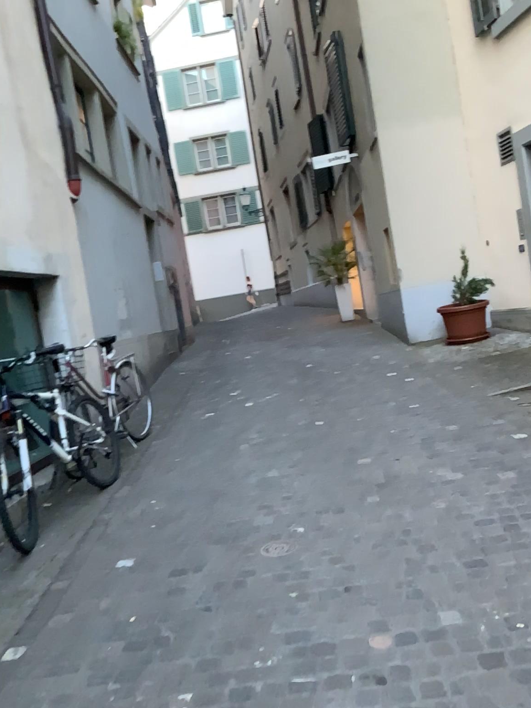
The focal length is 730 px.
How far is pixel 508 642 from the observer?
2.48m

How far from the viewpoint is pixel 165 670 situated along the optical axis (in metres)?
2.61

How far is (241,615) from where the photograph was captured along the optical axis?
2916 mm

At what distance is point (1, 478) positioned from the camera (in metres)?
3.84

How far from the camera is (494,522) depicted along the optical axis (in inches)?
135

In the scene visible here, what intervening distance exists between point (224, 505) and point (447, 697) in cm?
217

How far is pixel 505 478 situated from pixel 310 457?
1.39 m

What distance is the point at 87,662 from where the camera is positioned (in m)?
2.73

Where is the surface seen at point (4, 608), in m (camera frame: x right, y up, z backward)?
(-1.17, -1.14, -3.29)

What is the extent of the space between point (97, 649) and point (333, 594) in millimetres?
946

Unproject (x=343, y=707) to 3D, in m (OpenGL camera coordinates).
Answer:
(0.24, -1.08, -2.26)

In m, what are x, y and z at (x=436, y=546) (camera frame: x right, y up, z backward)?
(0.76, -0.86, -3.28)

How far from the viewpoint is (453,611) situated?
2.72 metres

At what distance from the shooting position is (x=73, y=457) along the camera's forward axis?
189 inches

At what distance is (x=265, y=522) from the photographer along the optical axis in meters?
3.88

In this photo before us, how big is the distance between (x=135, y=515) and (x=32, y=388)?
0.96 metres
